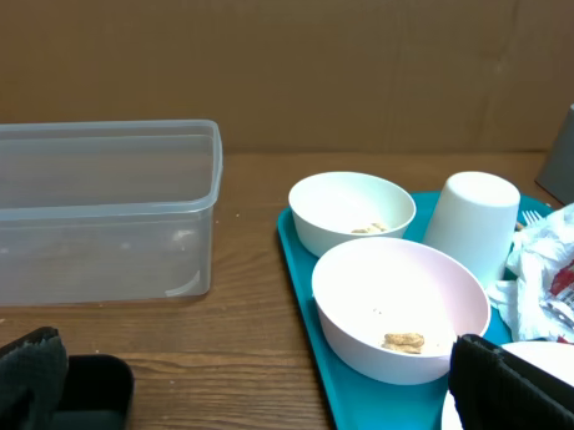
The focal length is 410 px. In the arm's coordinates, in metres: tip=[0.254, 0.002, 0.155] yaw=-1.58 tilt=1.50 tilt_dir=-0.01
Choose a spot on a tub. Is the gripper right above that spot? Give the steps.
Tub: pixel (46, 212)
Spot straight below the gripper: below the image
Offset right in the image ≈ -0.147 m
Offset up in the image ≈ 0.173 m
Image right, in the arm's axes = (cos(yaw), sin(yaw)) = (cos(-1.58), sin(-1.58)) = (-0.009, -1.000)
Image up, in the arm's axes = (-sin(yaw), cos(yaw)) = (1.000, -0.009)
Move = offset right * image right + offset up * image up = -0.147 * (-0.009, -1.000) + 0.173 * (1.000, -0.009) = (0.174, 0.145) m
Goal = tip + move = (0.254, 0.002) + (0.174, 0.145) = (0.428, 0.147) m
Distance to move = sqrt(0.174^2 + 0.145^2) = 0.226 m
Lined up (within 0.02 m)? 0.226 >= 0.02, so no
